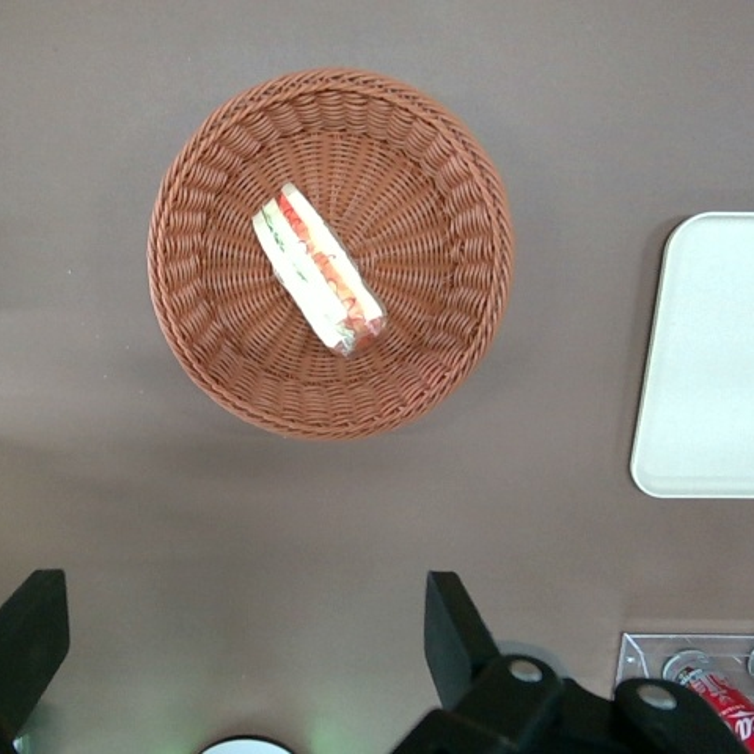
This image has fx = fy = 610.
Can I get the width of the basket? 29 cm
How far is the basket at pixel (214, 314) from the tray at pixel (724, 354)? 47 cm
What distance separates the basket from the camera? 55 cm
